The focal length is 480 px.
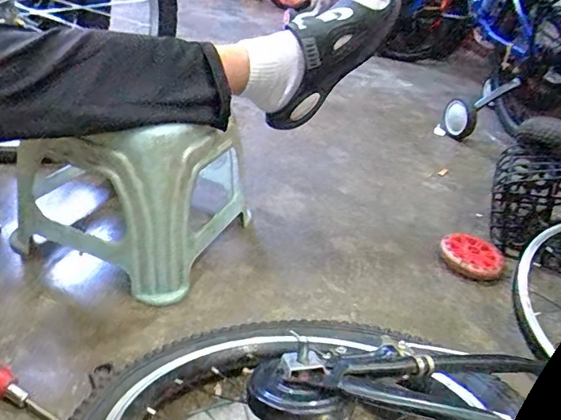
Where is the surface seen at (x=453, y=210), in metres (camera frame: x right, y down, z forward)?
(0.336, 0.001, 0.934)

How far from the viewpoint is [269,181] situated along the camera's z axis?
97.4 centimetres

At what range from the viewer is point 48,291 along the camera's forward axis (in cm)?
62.5

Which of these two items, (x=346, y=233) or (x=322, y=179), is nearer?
(x=346, y=233)

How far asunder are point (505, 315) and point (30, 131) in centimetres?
64.8

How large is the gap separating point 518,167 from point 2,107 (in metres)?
0.845

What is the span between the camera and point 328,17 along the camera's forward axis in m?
0.729

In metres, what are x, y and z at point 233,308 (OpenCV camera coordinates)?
(-0.063, 0.132, 0.642)

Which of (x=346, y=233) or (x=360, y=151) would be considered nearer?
(x=346, y=233)

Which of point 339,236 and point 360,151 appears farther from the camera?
point 360,151

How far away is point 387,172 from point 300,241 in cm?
35.5

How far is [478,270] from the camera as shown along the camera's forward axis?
29.83 inches

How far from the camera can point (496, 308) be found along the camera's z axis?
69.5 cm

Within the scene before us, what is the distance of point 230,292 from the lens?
2.181 feet

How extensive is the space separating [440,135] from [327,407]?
44.15 inches

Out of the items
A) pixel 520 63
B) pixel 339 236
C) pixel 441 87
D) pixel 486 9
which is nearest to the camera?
pixel 339 236

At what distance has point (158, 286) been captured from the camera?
0.637 meters

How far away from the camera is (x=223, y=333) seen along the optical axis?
544 mm

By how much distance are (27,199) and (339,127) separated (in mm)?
843

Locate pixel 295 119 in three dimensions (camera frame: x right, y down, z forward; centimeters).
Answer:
(2.4, -15.0, 79.2)

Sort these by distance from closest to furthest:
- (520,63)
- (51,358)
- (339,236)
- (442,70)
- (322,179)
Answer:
(51,358), (339,236), (322,179), (520,63), (442,70)

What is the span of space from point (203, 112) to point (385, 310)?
0.368 meters

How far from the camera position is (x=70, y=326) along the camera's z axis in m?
0.577
